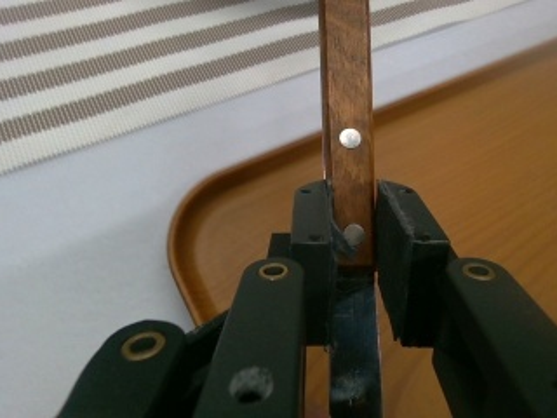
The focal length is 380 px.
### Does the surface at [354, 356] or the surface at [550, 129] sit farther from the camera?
The surface at [550, 129]

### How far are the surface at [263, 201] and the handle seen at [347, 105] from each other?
82 mm

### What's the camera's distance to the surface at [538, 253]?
174 mm

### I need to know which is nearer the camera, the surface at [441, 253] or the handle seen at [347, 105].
The surface at [441, 253]

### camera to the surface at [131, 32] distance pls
206 mm

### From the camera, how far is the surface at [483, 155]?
193 mm

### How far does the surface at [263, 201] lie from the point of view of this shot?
170 mm

